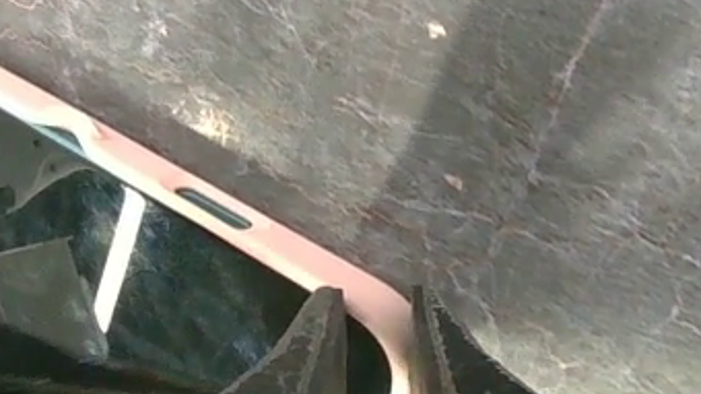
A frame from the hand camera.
### If this image were projected onto a see-through screen, is the pink case at 157,166 on the left or right for viewers behind the screen?
Right.

### Suppose a robot must pull the pink case at 157,166, not push it, so it ends up further off-centre in the image. Which side of the pink case at 157,166 should the gripper hold, left or right?
Left.

